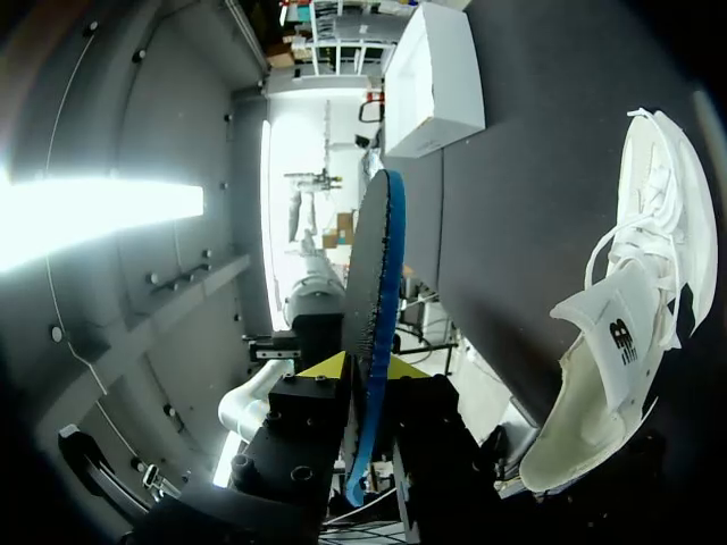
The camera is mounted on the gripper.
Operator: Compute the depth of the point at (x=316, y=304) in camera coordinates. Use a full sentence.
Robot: From where the picture was taken, the point at (x=316, y=304) is about 256 millimetres away.
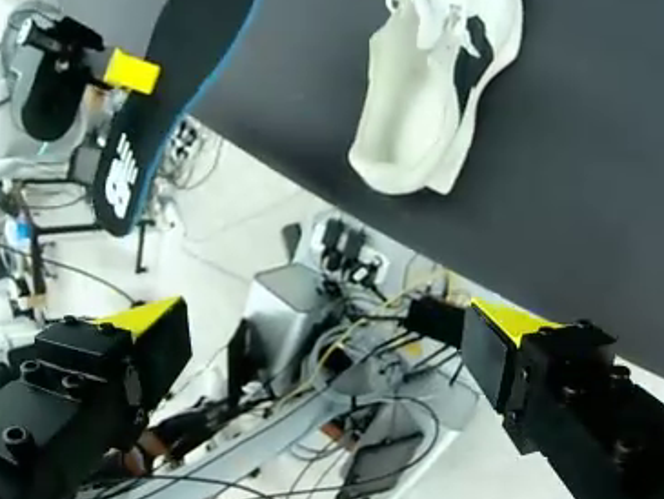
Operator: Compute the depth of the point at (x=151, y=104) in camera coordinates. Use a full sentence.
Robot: From where the picture was taken, the point at (x=151, y=104) is about 243 millimetres away.
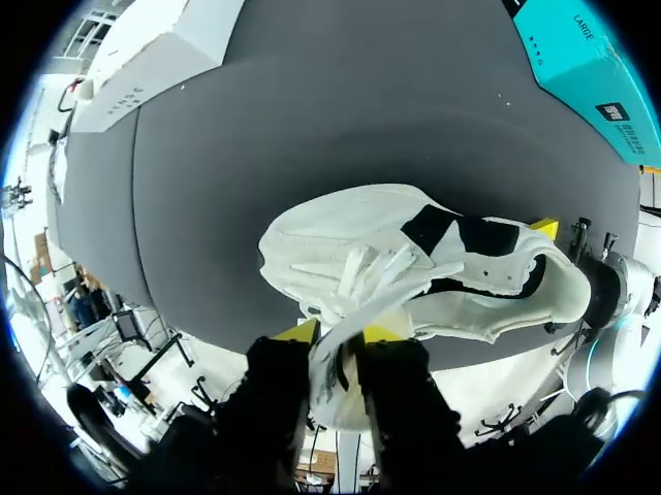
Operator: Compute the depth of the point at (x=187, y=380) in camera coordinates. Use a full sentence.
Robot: From where the picture was taken, the point at (x=187, y=380) is about 1609 millimetres away.
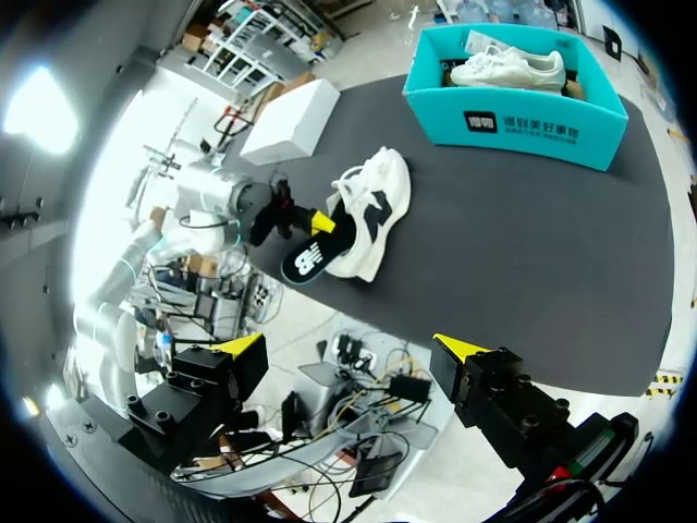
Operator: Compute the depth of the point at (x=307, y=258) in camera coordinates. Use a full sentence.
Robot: From where the picture was taken, the point at (x=307, y=258) is about 371 millimetres away.
